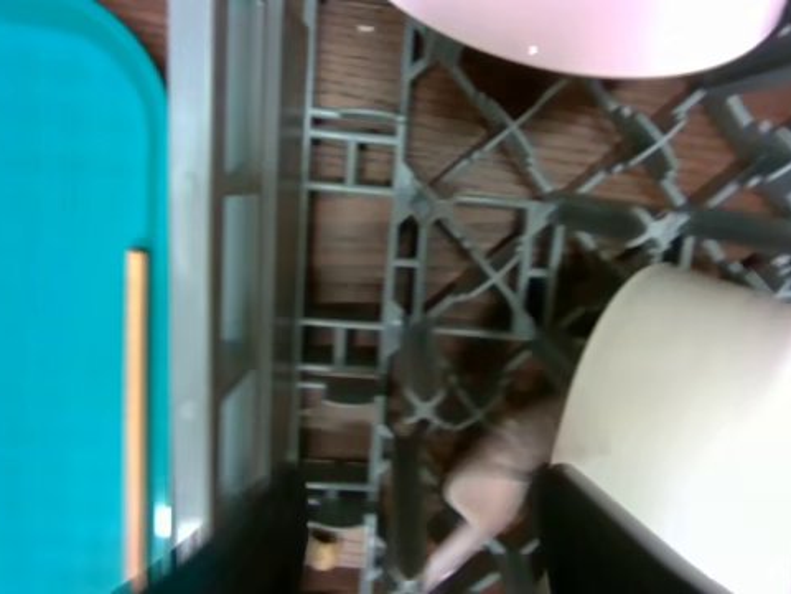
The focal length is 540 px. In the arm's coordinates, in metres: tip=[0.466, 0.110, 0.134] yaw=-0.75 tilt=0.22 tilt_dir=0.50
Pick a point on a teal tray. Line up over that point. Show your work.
Teal tray: at (33, 101)
Where the gripper would land: (409, 385)
Offset right in the image ≈ -0.141 m
Offset up in the image ≈ 0.082 m
Image right, in the arm's axes = (cos(yaw), sin(yaw)) = (cos(-0.75), sin(-0.75)) = (0.732, -0.682)
Image up, in the arm's axes = (-sin(yaw), cos(yaw)) = (0.682, 0.732)
Move = offset right × image right + offset up × image up = -0.141 × (0.732, -0.682) + 0.082 × (0.682, 0.732) = (-0.047, 0.156) m
Goal = tip + move = (0.466, 0.110) + (-0.047, 0.156) = (0.419, 0.266) m
Length of the move = √((-0.047)² + 0.156²) = 0.163 m
Already lined up (within 0.02 m)? 0.163 ≥ 0.02, so no
